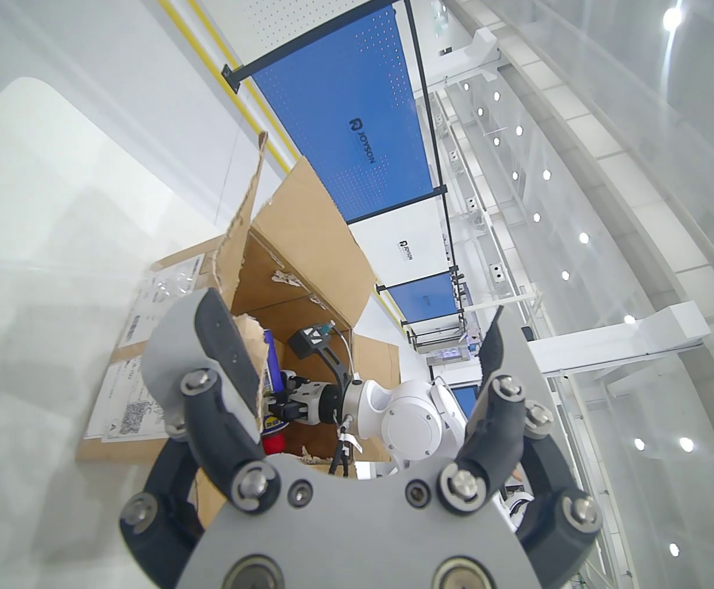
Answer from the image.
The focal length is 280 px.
From the lens, point [280, 51] is about 1.61 metres away.
Point [183, 170] sits 1.25 metres from the camera.
Comparing point [224, 188] and point [523, 255], the smaller distance from the camera belongs to point [224, 188].
Measured from the camera, point [67, 169] is 0.30 metres away.
Relative to the camera, point [594, 581] sits at a depth of 4.02 metres.
